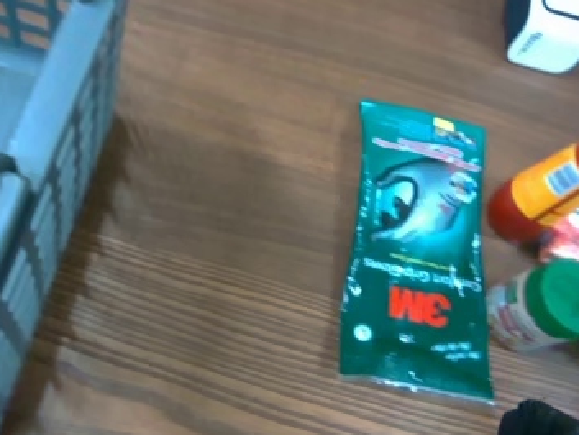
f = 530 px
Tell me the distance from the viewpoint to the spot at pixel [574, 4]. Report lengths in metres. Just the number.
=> 0.634
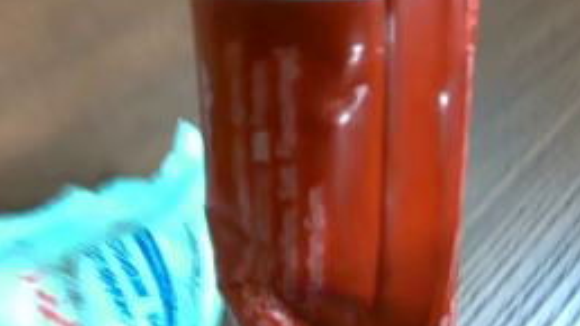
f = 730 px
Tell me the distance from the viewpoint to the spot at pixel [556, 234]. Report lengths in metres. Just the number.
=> 0.311
